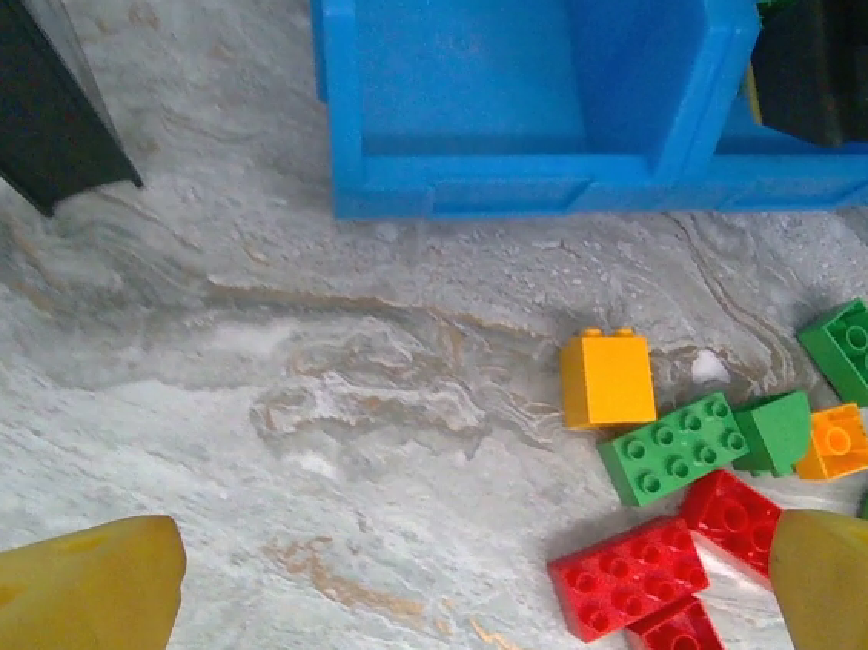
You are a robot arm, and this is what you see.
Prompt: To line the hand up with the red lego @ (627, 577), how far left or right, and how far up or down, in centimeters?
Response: right: 6.7 centimeters, down: 13.8 centimeters

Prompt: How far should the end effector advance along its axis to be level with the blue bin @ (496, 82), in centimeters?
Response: 28.3 centimeters

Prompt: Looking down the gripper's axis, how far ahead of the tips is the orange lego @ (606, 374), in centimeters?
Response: 16.3 centimeters

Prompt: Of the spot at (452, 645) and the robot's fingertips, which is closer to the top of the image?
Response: the robot's fingertips

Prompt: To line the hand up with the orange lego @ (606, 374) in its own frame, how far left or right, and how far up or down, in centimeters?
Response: right: 5.9 centimeters, down: 6.5 centimeters

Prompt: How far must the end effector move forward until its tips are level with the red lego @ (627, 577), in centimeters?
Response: 11.7 centimeters

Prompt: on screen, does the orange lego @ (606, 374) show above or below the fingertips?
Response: above

